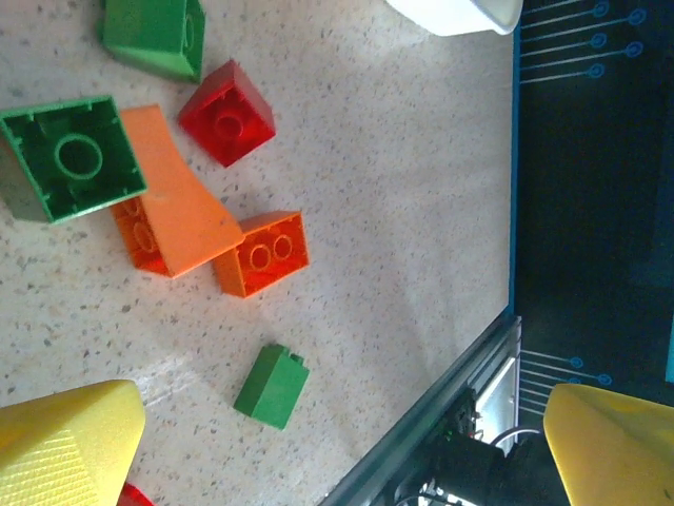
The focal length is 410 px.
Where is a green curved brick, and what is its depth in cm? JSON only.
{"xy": [155, 36], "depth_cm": 15.3}
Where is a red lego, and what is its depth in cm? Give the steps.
Position in the image: (228, 116)
Edge pixels: (195, 139), (259, 92)
Size in the image = √((259 - 195)² + (139 - 92)²) = 79 px
True size ≈ 3.8 cm
Distance from the camera = focal length × true size / size in the image = 410 × 3.8 / 79 = 19.7 cm
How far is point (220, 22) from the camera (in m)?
0.201
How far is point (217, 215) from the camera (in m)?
0.173
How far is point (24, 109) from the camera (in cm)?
11.0
